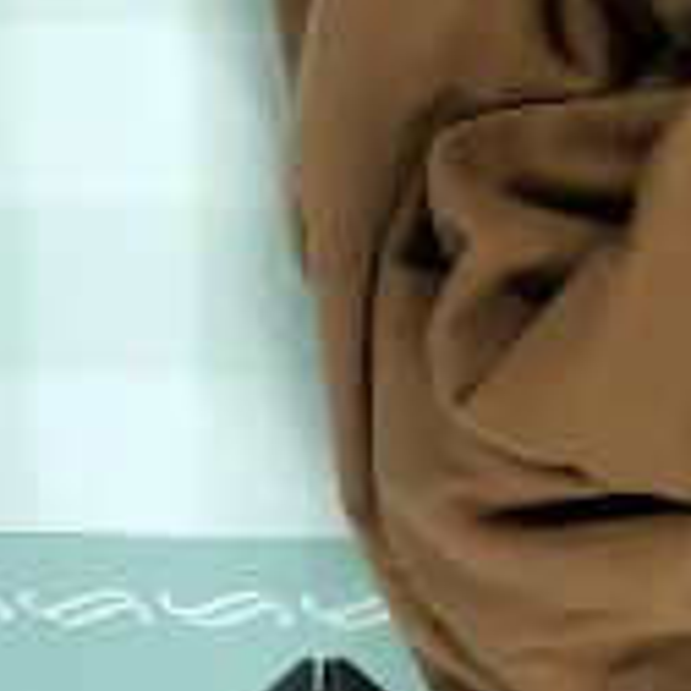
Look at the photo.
Of pixel (2, 463) and pixel (595, 145), which lies nearer to the camera? Return JSON. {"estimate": "pixel (595, 145)"}
Pixel (172, 573) to pixel (595, 145), how far? (in inches) Return JSON. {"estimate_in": 5.9}
How far away does pixel (255, 408) sit from the point where this was shot? (in inches) Return JSON. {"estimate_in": 12.4}
I need to know if pixel (194, 172) is closer than 6 in to the camera. Return JSON. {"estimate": false}
How far off is pixel (211, 194) from pixel (320, 518)? (in inches) Return JSON. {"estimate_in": 3.4}
Is pixel (211, 194) more than 30 in from where the picture was taken? Return JSON. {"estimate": false}
How far apart, point to point, are pixel (194, 172) and pixel (255, 408)? (in inches) Return JSON. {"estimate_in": 2.3}
Looking at this photo, what's the depth of pixel (172, 573)? (in inches) Return JSON. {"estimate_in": 12.6}
